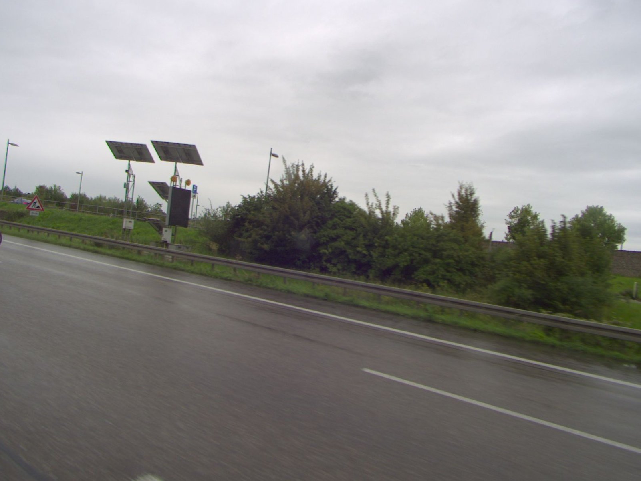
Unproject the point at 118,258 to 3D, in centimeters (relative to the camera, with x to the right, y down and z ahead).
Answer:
(-959, 83, 1842)

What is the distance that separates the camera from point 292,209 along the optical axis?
19868 millimetres

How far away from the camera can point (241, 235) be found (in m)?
24.4

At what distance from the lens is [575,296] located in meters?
13.4

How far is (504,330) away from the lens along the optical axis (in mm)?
11080

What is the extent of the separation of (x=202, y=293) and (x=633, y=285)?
1271 inches

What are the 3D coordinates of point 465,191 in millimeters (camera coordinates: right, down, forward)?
(6835, -2218, 19065)

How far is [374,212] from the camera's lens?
18.4 meters

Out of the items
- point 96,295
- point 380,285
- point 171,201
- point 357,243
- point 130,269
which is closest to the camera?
point 96,295

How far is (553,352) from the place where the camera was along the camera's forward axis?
33.9 feet

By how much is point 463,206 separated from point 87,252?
729 inches

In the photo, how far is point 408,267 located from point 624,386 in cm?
1151

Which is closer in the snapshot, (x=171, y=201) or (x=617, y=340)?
(x=617, y=340)

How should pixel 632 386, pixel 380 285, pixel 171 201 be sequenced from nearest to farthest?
pixel 632 386 → pixel 380 285 → pixel 171 201

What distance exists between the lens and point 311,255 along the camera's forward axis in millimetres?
20561

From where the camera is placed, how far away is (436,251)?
1733 cm

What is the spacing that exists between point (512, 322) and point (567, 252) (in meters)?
2.91

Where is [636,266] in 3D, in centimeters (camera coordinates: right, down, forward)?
(2657, 212, 3431)

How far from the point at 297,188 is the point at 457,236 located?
8493 millimetres

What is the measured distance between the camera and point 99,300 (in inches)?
304

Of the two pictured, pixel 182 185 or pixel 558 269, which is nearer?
pixel 558 269

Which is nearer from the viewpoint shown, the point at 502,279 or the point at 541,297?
the point at 541,297

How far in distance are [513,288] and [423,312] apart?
142 inches
